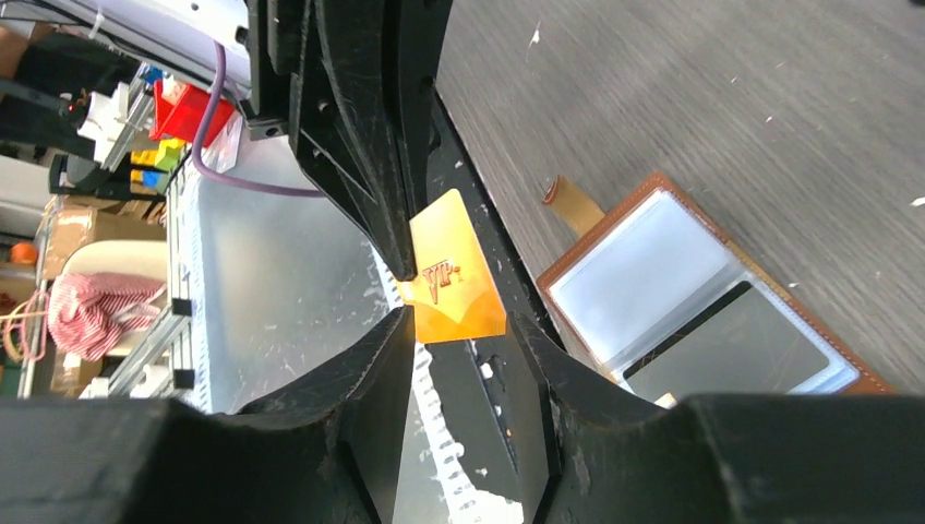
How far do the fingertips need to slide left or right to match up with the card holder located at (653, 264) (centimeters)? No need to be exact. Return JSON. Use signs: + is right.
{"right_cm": 11}
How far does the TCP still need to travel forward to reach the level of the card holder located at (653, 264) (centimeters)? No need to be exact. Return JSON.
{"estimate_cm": 9}
